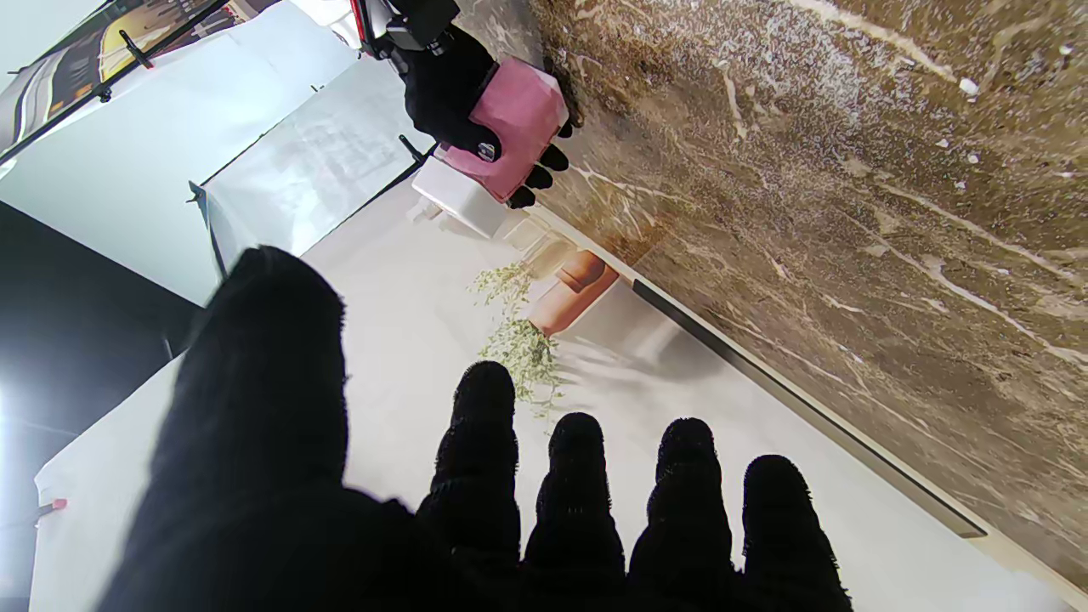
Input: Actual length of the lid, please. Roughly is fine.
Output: Looks like 0.08 meters.
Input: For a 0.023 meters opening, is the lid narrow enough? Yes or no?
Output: no
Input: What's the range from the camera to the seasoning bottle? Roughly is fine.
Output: It's roughly 0.37 meters from the lens.
